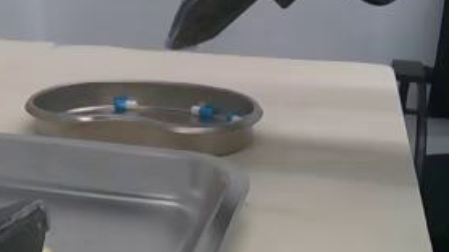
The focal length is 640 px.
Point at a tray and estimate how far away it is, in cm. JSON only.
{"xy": [186, 131], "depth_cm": 41.7}
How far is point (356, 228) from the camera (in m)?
0.360
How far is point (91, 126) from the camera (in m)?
0.427
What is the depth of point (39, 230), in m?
0.100
